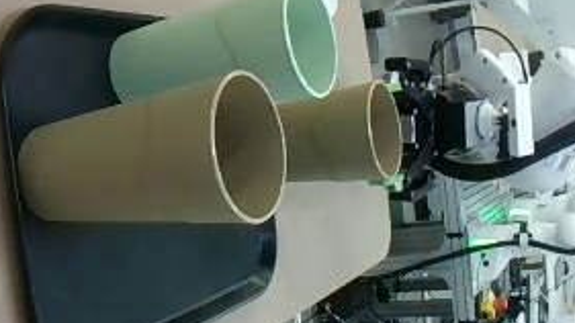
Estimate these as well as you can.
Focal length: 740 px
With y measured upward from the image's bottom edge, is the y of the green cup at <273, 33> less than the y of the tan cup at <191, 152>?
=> no
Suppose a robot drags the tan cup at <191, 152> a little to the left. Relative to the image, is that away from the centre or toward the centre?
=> away from the centre
